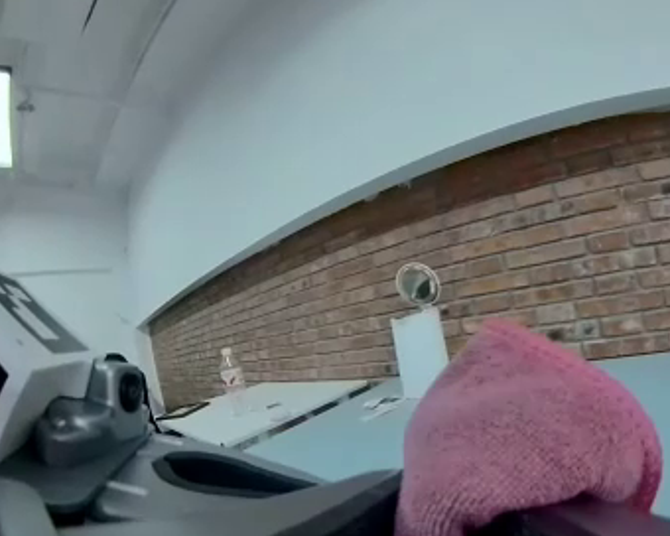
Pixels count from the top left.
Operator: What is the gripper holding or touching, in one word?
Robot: Cloth
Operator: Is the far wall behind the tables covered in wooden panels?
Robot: No, the wall behind the tables is brick.
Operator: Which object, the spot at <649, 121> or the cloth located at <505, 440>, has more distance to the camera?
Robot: the spot at <649, 121>
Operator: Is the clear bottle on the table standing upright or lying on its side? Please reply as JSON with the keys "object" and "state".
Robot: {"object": "bottle", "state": "upright"}
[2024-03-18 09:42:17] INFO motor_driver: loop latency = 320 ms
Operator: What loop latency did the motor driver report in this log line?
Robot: 320 ms
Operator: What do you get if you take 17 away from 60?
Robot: It's 43.
